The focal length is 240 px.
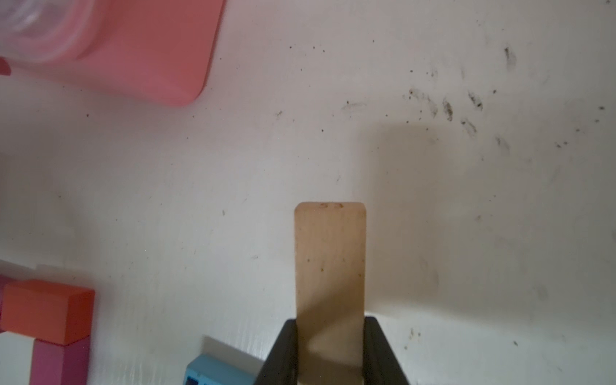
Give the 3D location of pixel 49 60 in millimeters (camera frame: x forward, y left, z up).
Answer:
(110, 107, 51)

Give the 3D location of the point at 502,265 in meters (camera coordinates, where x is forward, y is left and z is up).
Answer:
(0.121, -0.102, -0.036)

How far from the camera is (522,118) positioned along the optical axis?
124mm

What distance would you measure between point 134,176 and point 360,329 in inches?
7.05

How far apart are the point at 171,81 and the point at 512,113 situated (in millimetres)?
190

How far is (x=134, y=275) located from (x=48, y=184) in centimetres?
10.1

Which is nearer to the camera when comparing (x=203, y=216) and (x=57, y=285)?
(x=203, y=216)

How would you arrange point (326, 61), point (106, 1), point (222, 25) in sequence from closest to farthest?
point (106, 1) → point (326, 61) → point (222, 25)

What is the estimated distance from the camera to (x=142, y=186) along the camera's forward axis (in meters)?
0.178

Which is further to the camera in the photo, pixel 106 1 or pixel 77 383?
pixel 77 383

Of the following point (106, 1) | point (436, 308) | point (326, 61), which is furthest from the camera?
point (326, 61)

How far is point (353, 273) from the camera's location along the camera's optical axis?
0.274ft

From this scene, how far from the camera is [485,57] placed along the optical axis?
0.131 meters

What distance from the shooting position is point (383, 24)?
147 millimetres

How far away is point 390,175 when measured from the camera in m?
0.138

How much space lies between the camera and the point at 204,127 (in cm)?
17.0

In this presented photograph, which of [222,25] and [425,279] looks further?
[222,25]

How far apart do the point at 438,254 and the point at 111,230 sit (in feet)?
0.713

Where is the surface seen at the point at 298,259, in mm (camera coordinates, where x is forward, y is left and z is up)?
(86, 3, -22)

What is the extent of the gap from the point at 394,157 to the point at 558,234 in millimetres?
89

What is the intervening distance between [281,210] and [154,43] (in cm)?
10.1

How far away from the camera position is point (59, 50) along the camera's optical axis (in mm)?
107

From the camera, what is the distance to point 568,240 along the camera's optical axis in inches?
4.48
